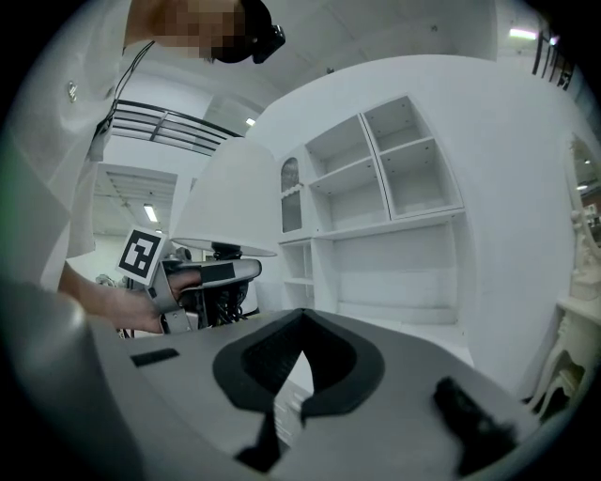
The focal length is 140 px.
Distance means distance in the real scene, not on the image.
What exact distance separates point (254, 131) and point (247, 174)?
108.65 inches

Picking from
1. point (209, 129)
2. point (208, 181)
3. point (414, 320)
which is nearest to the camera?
point (208, 181)

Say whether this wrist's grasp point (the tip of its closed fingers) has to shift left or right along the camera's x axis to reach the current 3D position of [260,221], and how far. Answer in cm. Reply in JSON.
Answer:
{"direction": "left", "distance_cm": 4.7}

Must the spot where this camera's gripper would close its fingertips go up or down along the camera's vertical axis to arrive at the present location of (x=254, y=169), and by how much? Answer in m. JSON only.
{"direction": "up", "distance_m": 0.155}

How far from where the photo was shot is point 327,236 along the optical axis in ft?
2.494

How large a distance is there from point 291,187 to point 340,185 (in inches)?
12.69

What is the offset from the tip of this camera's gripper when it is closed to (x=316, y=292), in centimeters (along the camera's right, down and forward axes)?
(8.8, 24.5, 64.8)

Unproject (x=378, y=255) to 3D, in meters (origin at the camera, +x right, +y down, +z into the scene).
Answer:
(0.448, 0.096, 0.770)

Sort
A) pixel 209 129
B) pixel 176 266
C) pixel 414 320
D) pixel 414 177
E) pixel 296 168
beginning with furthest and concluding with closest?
pixel 209 129
pixel 296 168
pixel 414 177
pixel 414 320
pixel 176 266

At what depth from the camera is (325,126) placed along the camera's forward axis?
1065 millimetres

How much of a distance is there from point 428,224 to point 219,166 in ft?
2.605

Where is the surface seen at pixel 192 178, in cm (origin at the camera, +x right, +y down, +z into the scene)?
(-162.9, -89.2, 172.5)

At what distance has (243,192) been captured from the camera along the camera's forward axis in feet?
0.559

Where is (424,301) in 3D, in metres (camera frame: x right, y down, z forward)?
(0.645, 0.328, 0.574)

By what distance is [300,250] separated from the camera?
110.7cm

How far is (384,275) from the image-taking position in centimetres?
73.8

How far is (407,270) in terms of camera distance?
65.7cm

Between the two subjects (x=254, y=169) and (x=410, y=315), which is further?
(x=410, y=315)

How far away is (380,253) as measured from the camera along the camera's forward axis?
30.02 inches

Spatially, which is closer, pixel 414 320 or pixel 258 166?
pixel 258 166

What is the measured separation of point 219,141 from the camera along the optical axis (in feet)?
7.267

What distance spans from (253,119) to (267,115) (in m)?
1.714

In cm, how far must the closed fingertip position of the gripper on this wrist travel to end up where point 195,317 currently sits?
13.3

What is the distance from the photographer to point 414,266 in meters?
0.632

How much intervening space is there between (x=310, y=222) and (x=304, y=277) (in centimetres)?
50.1

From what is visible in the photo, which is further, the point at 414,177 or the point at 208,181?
the point at 414,177

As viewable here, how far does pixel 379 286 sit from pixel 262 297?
1266mm
